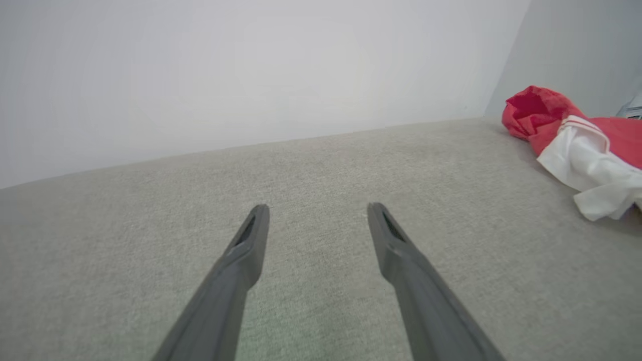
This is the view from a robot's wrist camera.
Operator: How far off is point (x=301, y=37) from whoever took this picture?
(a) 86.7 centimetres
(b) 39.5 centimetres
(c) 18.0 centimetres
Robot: (b)
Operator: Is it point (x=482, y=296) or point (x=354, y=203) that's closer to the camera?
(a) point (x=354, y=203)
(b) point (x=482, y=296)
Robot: (b)
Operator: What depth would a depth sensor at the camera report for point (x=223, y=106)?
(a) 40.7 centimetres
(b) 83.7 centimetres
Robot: (a)
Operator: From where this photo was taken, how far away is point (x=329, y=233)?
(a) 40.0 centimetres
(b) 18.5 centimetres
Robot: (b)
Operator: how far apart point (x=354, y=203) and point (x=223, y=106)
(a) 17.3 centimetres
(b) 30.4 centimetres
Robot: (b)
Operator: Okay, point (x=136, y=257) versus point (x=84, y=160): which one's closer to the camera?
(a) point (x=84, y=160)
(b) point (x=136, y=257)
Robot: (b)
